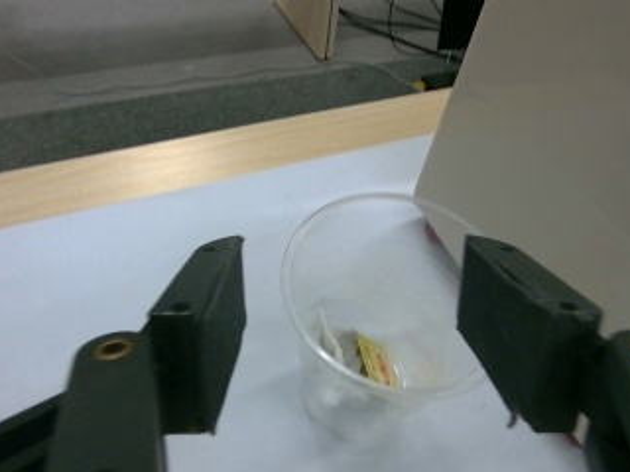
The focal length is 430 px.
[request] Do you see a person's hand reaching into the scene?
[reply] No, there's no hand in view.
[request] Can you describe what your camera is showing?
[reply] Two dark gripper fingers are on either side of a clear cup with a few small items in it, on a white surface with a pale wooden edge and grey flooring beyond.
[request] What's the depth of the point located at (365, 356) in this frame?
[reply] The distance from the camera to the point located at (365, 356) is 19.5 cm.
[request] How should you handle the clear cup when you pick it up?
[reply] Grip its sides gently and keep it upright so the contents don't fall out.
